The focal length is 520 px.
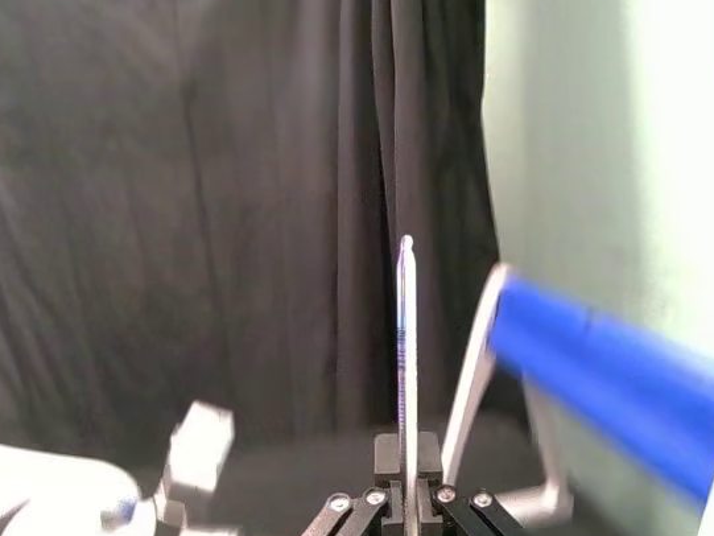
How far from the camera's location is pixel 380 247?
1038mm

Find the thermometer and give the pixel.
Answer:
(404, 346)

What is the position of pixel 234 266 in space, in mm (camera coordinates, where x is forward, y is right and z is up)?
(1228, -287, 5)

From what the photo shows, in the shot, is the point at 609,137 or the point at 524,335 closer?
the point at 524,335

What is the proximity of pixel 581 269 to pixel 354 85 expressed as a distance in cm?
56.9

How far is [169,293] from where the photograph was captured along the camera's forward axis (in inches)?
50.15

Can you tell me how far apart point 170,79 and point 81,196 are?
363 mm

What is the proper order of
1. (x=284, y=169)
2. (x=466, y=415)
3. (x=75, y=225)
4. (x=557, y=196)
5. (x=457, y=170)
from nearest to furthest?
(x=466, y=415)
(x=457, y=170)
(x=557, y=196)
(x=284, y=169)
(x=75, y=225)

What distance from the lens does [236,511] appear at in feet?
1.99

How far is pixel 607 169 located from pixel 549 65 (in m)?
0.27

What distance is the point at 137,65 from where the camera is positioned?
1.18 metres

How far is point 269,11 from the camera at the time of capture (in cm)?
111.2

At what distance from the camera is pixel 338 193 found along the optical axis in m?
1.04

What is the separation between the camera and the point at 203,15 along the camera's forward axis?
3.711 ft

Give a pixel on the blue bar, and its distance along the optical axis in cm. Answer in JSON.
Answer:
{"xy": [607, 372], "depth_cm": 33.6}

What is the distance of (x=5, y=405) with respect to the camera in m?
1.41

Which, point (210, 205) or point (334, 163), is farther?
point (210, 205)

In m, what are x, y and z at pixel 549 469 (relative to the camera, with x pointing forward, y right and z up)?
(0.565, 0.212, -0.222)

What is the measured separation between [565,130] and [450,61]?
26.3 cm
